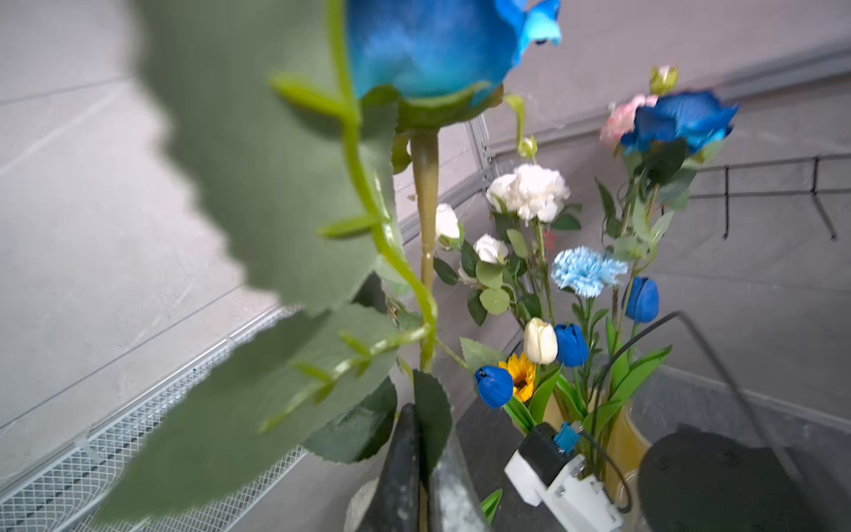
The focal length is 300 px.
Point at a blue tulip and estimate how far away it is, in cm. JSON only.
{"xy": [568, 333], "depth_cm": 30.9}
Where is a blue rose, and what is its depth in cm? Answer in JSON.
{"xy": [689, 115], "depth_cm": 23.5}
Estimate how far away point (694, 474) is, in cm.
14.0
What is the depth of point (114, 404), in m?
0.35
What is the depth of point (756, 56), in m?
0.35
